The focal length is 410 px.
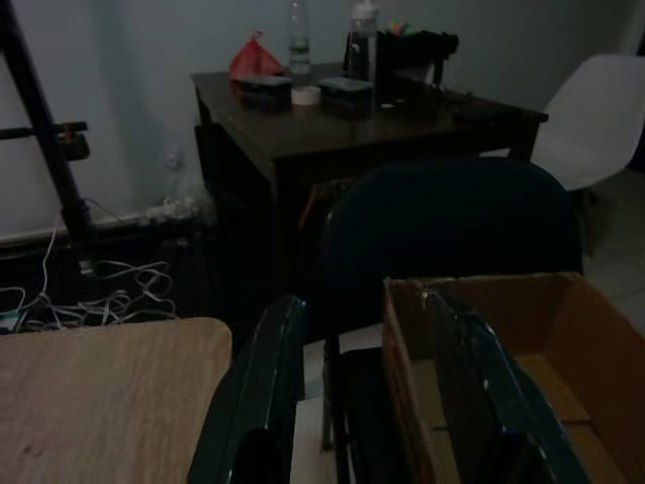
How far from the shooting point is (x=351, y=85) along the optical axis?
1.11 metres

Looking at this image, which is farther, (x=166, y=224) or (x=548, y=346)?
(x=166, y=224)

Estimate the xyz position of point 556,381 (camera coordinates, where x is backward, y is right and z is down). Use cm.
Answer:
(-66.8, 36.8, 22.8)

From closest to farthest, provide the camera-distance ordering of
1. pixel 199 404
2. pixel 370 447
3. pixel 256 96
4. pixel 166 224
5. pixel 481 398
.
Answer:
1. pixel 481 398
2. pixel 199 404
3. pixel 370 447
4. pixel 256 96
5. pixel 166 224

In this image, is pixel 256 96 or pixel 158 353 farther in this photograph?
pixel 256 96

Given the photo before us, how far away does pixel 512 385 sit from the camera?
0.07 meters

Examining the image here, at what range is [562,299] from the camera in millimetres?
665

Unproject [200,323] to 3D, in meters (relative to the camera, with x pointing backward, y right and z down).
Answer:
(-0.337, -0.104, 0.067)

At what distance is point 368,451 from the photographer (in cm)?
57.7

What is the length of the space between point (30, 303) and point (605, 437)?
1.59 metres

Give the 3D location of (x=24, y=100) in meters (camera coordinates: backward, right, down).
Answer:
(-1.226, -0.903, -0.415)

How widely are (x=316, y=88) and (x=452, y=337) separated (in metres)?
1.12

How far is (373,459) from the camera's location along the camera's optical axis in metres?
0.56

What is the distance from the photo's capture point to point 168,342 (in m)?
0.32

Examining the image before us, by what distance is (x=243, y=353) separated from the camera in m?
0.08

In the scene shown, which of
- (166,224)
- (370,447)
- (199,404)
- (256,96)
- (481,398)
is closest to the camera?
(481,398)

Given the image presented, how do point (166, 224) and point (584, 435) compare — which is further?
point (166, 224)

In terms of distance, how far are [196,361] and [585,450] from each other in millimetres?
564

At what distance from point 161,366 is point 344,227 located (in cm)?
34.9

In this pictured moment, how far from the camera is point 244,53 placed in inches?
53.79

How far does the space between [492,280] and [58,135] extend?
1.36 metres

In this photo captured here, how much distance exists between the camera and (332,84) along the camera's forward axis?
1115mm
